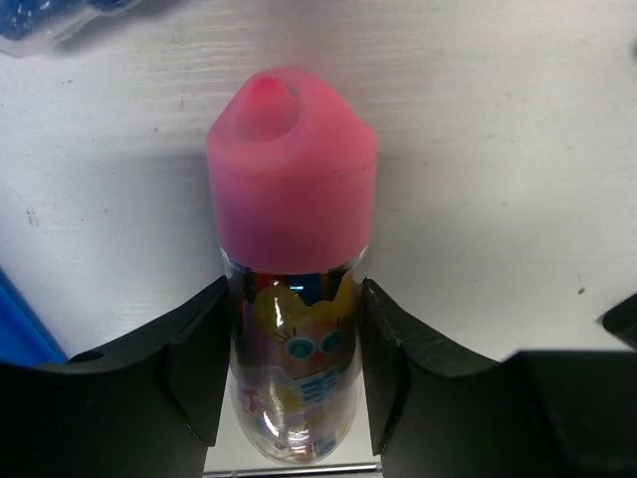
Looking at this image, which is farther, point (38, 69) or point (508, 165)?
point (508, 165)

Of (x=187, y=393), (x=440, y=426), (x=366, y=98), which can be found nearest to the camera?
(x=440, y=426)

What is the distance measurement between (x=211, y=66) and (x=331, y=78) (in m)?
0.034

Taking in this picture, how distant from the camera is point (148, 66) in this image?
0.107 meters

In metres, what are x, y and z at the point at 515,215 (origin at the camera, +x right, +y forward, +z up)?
(0.074, 0.141, 0.010)

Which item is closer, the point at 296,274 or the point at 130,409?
the point at 130,409

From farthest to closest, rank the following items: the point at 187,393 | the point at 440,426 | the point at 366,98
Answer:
the point at 366,98 → the point at 187,393 → the point at 440,426

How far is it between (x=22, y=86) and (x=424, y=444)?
134mm

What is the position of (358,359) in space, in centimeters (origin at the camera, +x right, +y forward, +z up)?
(1.6, 12.9, -3.9)

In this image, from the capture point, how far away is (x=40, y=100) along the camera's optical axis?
4.39 inches

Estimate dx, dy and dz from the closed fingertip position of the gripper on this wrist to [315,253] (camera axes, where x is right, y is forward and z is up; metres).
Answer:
(0.006, -0.061, 0.014)

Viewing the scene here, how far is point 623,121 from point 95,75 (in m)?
0.159

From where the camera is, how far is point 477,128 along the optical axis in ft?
0.396

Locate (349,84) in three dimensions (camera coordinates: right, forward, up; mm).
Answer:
(11, 111, 45)

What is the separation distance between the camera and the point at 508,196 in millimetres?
136

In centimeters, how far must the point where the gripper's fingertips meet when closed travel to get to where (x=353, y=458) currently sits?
16.7

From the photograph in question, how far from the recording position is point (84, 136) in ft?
0.389

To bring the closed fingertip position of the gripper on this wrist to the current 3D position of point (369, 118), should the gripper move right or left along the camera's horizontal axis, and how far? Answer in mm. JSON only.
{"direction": "right", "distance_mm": 23}

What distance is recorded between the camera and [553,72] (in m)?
0.111

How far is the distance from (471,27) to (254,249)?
83mm

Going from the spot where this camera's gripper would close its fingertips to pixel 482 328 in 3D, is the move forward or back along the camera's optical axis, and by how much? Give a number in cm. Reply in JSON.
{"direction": "forward", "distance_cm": 2.9}

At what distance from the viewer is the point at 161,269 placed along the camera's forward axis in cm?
15.2

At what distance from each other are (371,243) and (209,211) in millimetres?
60

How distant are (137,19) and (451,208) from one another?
0.112 m

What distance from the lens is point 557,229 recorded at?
14.6 cm

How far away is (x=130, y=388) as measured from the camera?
0.061 meters
